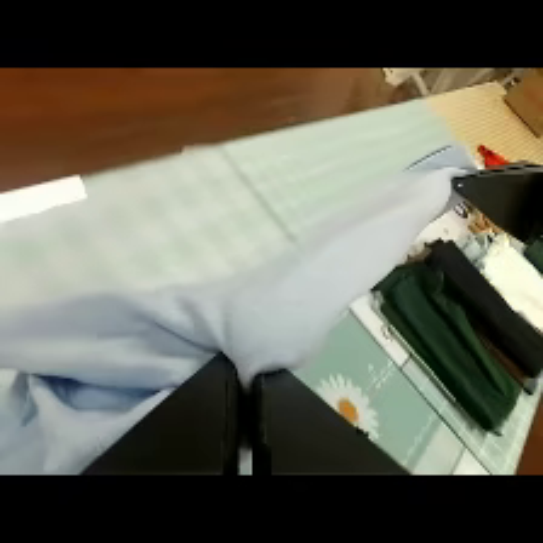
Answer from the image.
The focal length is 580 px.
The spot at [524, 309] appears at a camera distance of 1.39 meters.
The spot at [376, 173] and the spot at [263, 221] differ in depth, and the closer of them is the spot at [263, 221].
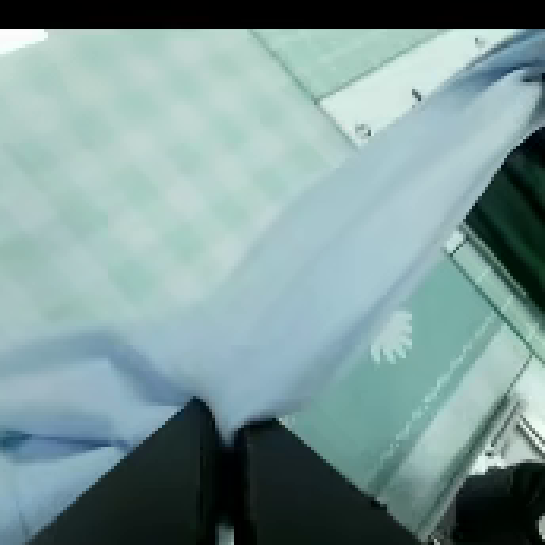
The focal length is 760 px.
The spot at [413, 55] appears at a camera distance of 1.15 meters.
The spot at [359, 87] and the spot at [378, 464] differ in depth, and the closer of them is the spot at [378, 464].
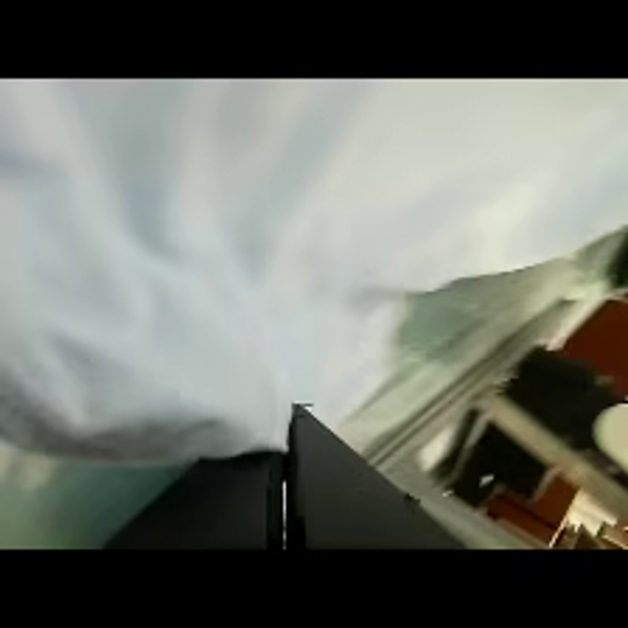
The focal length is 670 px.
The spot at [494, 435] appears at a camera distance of 0.76 meters.
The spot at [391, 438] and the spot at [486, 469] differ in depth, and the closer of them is the spot at [391, 438].
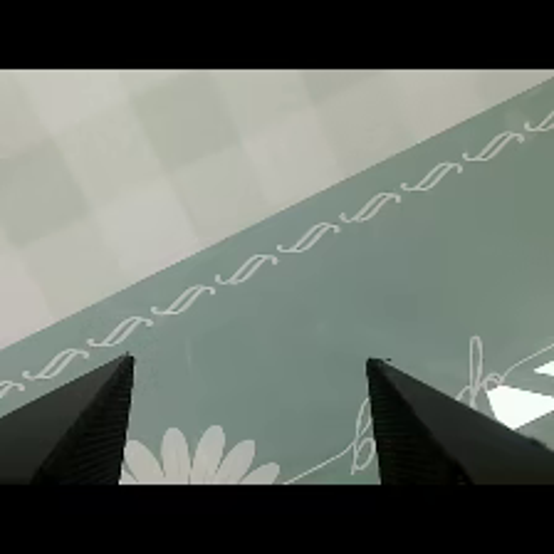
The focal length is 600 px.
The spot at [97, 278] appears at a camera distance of 0.28 meters.
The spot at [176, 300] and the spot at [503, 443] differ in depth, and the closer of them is the spot at [503, 443].
